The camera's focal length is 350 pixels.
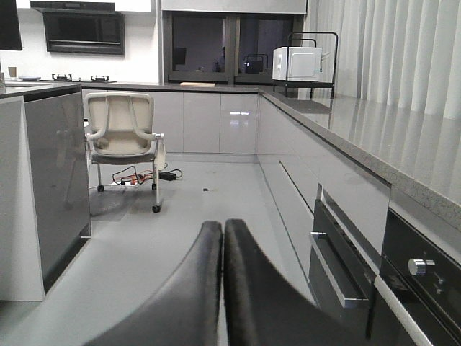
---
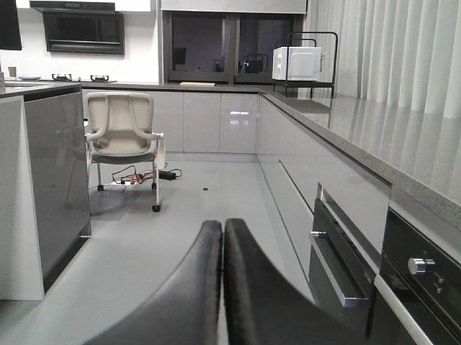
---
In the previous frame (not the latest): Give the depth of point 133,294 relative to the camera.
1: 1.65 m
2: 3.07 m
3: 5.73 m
1
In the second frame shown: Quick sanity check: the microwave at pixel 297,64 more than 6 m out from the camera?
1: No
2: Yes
1
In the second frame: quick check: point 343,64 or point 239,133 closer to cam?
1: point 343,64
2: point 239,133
1
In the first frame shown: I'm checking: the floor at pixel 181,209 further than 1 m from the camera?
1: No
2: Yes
2
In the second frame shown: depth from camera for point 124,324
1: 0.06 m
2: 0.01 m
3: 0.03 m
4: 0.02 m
1
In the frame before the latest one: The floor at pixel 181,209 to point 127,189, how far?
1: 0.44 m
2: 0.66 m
2
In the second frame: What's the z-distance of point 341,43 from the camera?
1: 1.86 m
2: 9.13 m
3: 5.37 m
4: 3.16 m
4
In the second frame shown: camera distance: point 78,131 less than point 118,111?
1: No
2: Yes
2
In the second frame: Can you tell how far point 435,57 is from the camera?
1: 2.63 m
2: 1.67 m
2
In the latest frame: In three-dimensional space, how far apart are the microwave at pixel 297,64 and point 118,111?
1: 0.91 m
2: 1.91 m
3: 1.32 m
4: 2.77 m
3
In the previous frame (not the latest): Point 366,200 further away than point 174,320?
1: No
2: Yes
2
